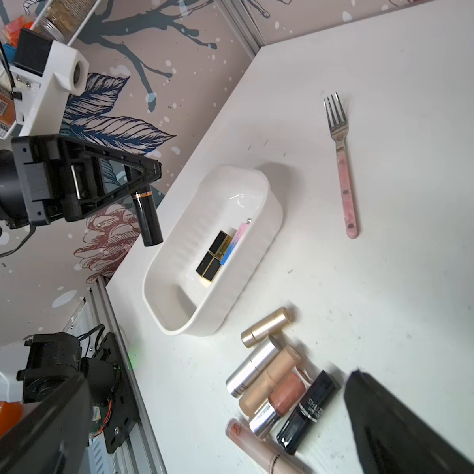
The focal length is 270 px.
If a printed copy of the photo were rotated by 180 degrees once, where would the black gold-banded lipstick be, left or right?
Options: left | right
right
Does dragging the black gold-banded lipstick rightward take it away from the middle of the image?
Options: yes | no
no
